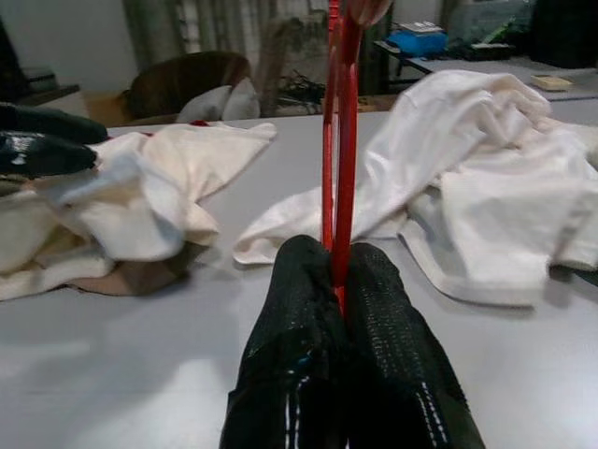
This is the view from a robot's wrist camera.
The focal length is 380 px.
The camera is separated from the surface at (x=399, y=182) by 0.365 m.
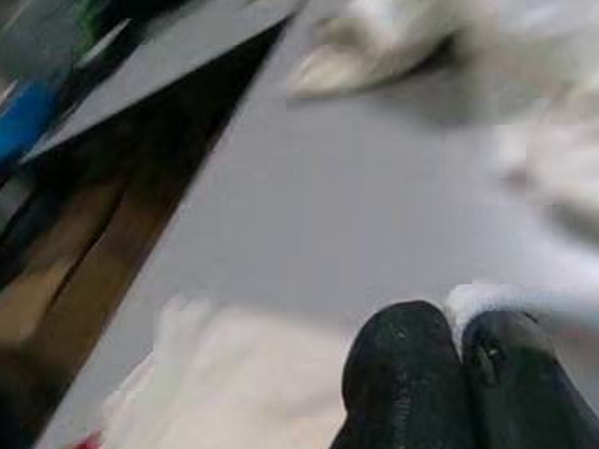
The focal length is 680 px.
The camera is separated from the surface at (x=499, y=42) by 0.404 m.
